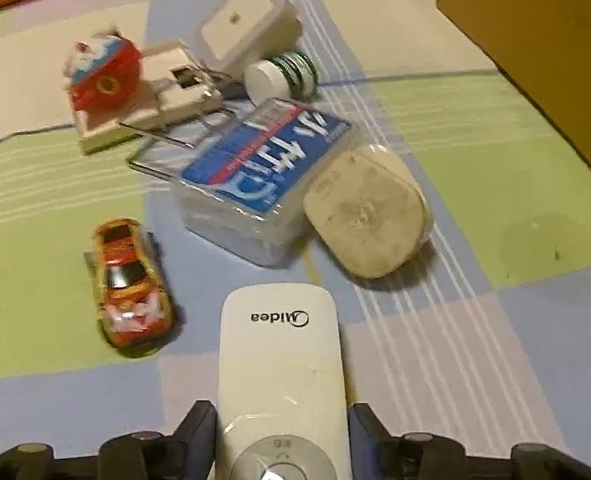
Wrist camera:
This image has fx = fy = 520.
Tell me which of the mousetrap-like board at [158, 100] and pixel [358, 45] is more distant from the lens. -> Pixel [358, 45].
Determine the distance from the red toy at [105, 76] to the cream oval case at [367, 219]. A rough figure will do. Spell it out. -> Eighteen centimetres.
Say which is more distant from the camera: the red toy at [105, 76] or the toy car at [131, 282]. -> The red toy.
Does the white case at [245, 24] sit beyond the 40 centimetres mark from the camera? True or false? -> False.
